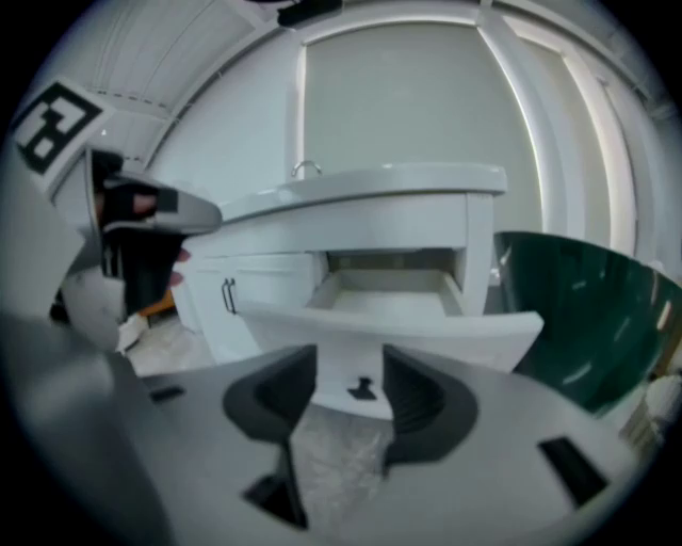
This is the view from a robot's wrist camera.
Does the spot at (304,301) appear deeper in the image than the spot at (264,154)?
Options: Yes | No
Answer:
No
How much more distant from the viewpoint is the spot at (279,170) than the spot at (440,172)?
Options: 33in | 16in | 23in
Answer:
23in
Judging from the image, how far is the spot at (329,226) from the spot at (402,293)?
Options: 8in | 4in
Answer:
8in
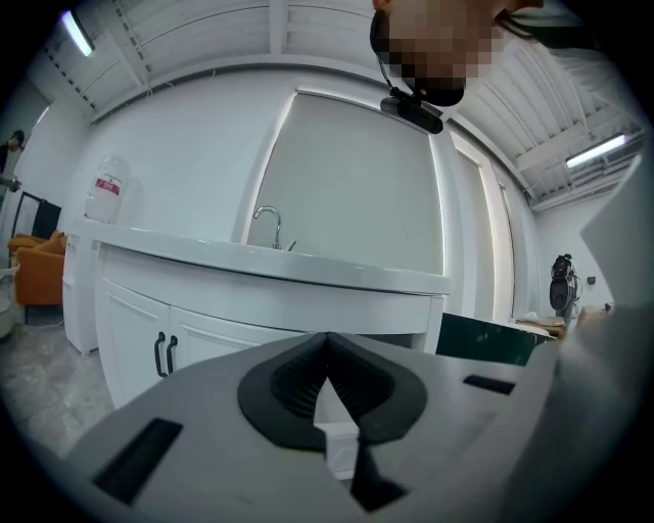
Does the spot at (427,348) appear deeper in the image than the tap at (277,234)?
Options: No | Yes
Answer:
No
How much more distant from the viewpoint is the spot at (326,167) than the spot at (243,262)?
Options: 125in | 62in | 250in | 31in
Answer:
31in
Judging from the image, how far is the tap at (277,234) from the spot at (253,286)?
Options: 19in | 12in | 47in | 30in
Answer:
19in
